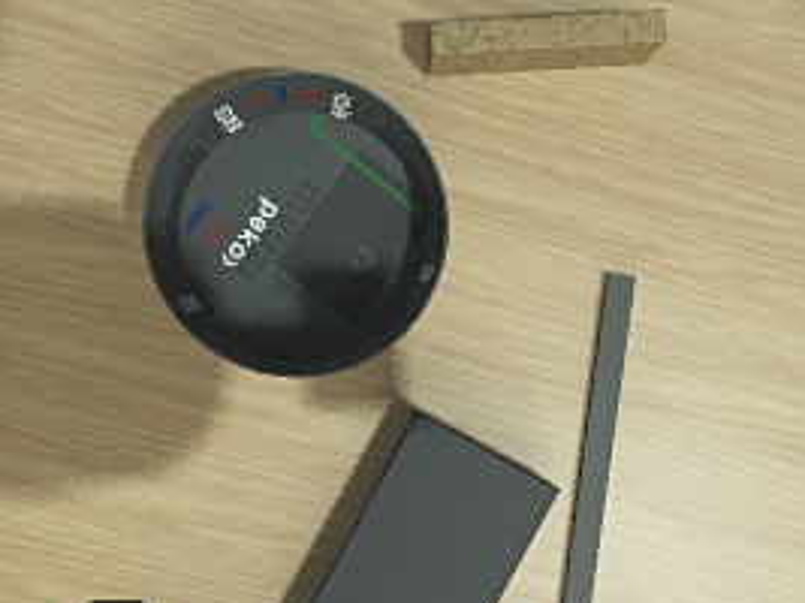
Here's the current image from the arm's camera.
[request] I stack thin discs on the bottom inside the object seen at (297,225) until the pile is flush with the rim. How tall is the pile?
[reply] Approx. 1.1 in
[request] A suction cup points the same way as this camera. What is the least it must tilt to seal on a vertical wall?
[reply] Approx. 86 degrees
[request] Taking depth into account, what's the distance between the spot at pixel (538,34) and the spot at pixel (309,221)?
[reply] Approx. 3.6 in
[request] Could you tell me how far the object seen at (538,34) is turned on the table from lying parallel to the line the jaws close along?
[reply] Approx. 4 degrees
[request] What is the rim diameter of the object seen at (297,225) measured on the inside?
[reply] Approx. 3.5 in
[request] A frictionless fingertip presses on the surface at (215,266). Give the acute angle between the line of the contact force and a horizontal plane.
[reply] Approx. 90 degrees
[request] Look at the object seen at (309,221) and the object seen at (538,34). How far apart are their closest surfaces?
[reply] Approx. 0.8 in
